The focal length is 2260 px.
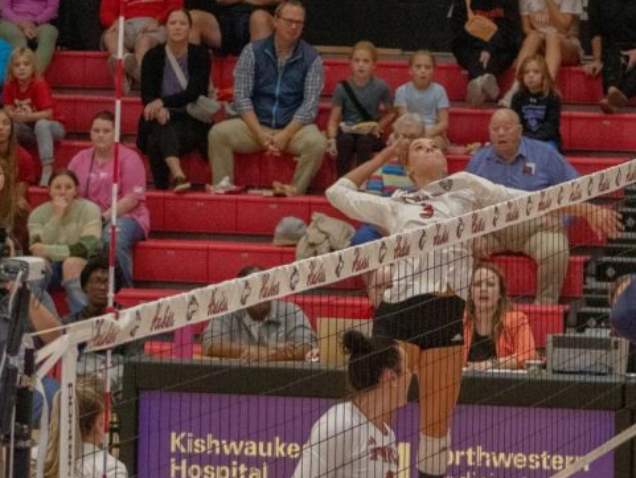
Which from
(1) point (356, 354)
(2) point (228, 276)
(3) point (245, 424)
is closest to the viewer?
(1) point (356, 354)

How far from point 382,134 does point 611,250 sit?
107 inches

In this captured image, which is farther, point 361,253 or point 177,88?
point 177,88

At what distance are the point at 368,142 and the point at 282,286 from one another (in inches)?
388

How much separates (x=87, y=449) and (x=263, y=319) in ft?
10.7

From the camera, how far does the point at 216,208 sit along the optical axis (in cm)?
1742

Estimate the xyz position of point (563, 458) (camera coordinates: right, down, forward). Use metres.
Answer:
(1.29, 1.15, 11.87)

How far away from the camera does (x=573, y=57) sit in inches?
714

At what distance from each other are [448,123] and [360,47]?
0.91 metres

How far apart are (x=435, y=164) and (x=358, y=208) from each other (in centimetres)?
40

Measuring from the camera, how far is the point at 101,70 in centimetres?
1924

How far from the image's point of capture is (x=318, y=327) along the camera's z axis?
1293cm

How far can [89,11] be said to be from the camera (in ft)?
65.1

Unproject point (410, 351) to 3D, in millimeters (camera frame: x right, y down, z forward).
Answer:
(410, 498, 10052)

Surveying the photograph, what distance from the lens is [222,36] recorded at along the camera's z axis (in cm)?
1902

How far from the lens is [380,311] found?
1002 cm

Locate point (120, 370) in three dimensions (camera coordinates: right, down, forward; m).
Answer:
(-1.09, 0.73, 12.72)

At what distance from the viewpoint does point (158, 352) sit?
44.2 ft

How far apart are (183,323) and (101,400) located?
716 millimetres

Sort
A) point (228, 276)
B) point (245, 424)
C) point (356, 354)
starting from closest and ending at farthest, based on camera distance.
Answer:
point (356, 354)
point (245, 424)
point (228, 276)

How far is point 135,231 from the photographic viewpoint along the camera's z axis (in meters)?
16.9

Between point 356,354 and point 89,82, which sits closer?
point 356,354
